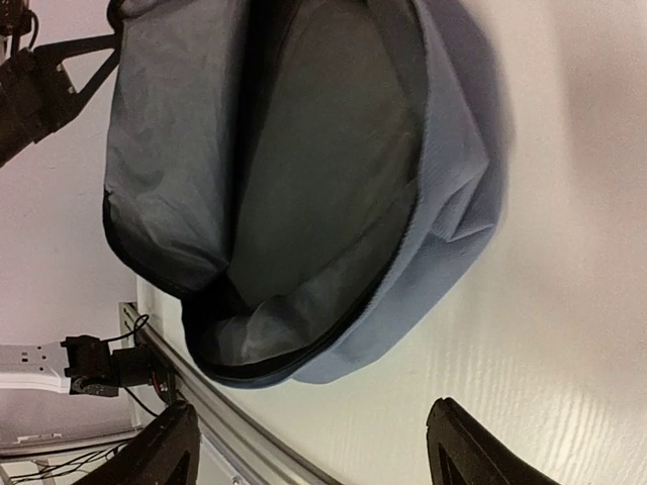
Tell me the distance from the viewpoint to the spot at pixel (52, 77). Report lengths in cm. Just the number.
18.4

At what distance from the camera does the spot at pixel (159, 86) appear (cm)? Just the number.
21.6

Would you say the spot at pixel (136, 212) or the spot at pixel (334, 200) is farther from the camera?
spot at pixel (136, 212)

